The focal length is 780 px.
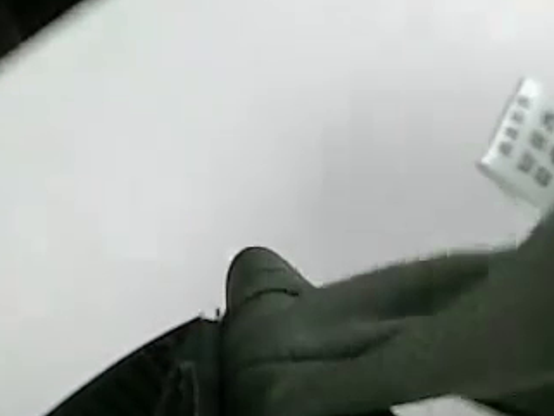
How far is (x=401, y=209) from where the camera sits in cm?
37.9

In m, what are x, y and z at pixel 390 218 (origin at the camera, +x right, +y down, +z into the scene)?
(0.055, 0.005, 0.379)

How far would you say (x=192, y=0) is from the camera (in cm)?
46.2

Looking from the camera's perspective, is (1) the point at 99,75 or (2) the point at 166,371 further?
(1) the point at 99,75

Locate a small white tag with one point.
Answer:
(535, 137)

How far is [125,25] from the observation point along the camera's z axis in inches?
18.64

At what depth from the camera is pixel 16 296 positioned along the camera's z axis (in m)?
0.436

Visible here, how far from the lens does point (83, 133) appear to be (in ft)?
1.502

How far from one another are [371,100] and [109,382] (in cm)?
30.8

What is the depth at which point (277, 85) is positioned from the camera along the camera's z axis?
1.393 feet

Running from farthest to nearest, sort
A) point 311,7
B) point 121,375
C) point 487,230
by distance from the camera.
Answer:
point 311,7
point 487,230
point 121,375

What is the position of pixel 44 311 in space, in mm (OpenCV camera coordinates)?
(-129, 57, 427)

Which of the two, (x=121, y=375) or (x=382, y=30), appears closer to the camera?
(x=121, y=375)

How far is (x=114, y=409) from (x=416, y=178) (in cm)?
29.1

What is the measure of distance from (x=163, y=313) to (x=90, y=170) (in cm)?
10.1

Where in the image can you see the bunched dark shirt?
(440, 320)

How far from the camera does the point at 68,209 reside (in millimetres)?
444

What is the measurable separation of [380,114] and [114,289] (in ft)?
0.551

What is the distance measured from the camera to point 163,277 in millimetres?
410
